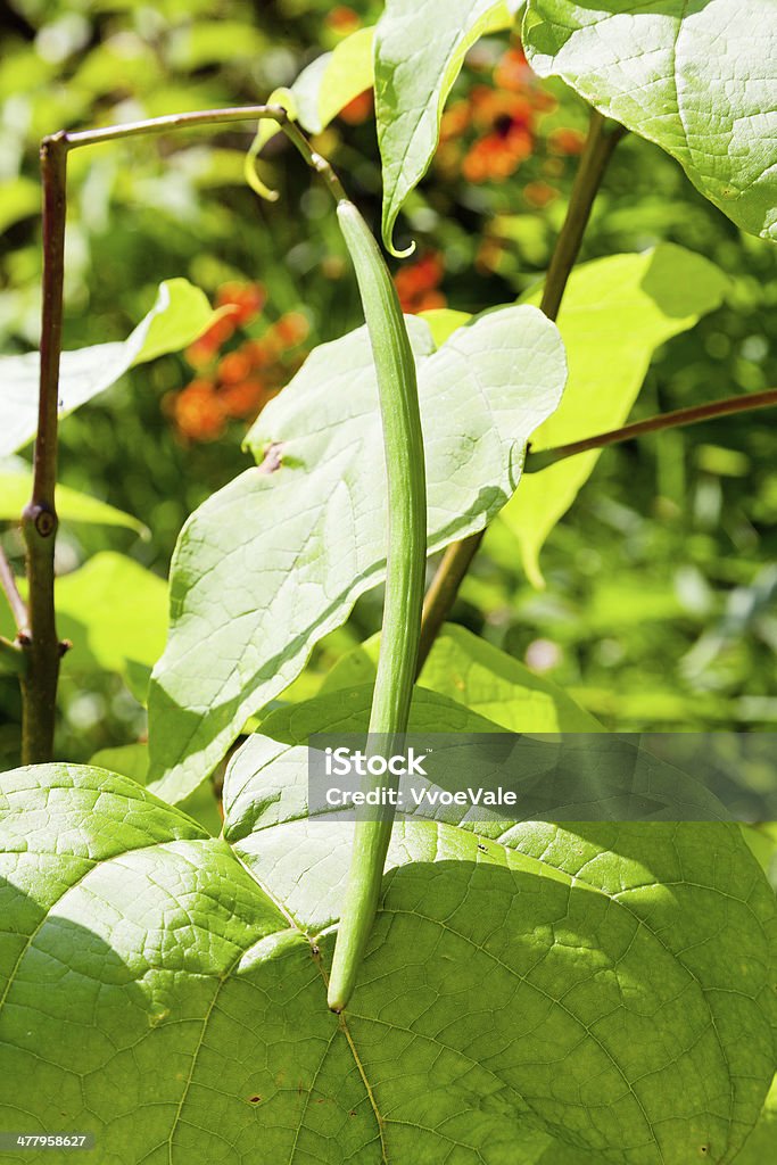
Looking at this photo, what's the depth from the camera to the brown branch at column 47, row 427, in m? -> The brown branch at column 47, row 427 sits about 0.721 meters away.
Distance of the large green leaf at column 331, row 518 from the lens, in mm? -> Roughly 671 millimeters.
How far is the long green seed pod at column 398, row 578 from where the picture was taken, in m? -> The camera is 0.544 meters from the long green seed pod at column 398, row 578.
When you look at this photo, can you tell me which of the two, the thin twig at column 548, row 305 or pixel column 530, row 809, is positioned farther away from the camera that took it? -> The thin twig at column 548, row 305 is further away.
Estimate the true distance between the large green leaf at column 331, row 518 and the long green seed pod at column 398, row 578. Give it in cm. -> Around 13.2 centimeters, point to point.
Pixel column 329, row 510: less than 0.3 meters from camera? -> No
